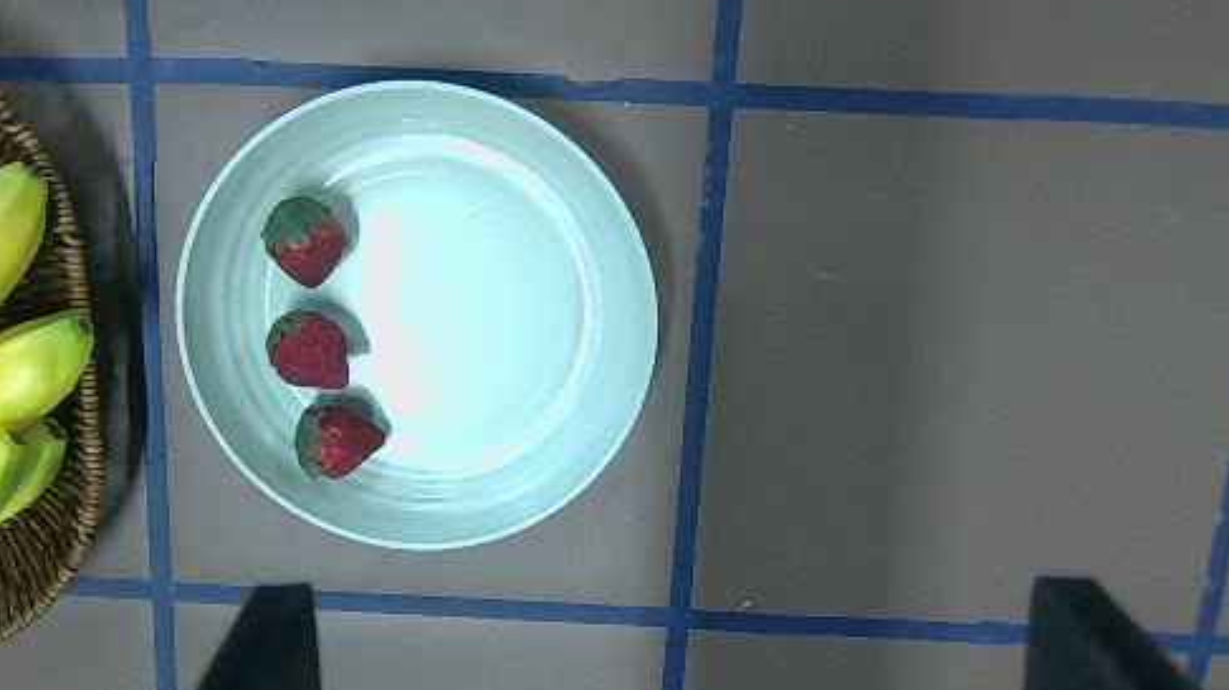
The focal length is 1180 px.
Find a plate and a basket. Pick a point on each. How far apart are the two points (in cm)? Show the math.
Plate: pixel (527, 299), depth ≈ 49.8 cm
Basket: pixel (21, 580), depth ≈ 51.2 cm
Difference in the image plane ≈ 25.1 cm
Depth difference = 51.2 - 49.8 = 1.4 cm
Distance = sqrt(difference in the image plane^2 + depth difference^2) = sqrt(25.1^2 + 1.4^2) = 25.1 cm
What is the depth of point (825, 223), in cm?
49.2
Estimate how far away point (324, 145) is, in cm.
47.5
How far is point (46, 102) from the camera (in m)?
0.489
